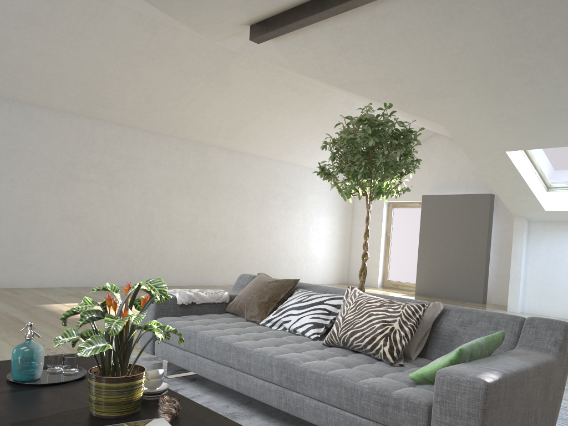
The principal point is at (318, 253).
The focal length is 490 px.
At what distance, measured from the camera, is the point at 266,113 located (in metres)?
8.97

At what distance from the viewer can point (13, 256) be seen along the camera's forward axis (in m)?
7.35

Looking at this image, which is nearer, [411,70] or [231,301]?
[231,301]

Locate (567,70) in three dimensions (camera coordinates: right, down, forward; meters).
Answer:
(2.66, -1.96, 5.25)

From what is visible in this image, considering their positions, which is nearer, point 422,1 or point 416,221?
point 422,1

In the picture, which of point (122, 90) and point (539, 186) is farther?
point (539, 186)

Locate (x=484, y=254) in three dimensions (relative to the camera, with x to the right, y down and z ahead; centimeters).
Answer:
(338, 2, 1001)

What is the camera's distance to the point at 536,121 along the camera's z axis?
6.21 metres

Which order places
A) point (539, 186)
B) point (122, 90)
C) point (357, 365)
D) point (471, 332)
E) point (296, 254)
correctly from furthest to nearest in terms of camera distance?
1. point (296, 254)
2. point (539, 186)
3. point (122, 90)
4. point (471, 332)
5. point (357, 365)

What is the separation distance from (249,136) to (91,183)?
3.06 meters

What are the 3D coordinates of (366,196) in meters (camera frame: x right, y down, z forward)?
(0.37, -0.43, 3.70)

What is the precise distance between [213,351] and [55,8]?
5.21 m

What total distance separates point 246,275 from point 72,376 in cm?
195

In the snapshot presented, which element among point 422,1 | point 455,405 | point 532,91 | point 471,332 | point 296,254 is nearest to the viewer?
point 455,405

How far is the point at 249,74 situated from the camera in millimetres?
7742

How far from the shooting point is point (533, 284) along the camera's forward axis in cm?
879

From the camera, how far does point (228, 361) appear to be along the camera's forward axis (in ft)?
8.88

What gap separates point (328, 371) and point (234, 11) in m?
4.47

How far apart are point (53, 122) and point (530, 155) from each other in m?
7.40

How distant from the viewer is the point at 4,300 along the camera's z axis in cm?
611

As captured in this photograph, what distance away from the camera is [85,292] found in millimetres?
7442

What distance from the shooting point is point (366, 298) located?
2.69m

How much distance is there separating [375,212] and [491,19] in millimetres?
7535
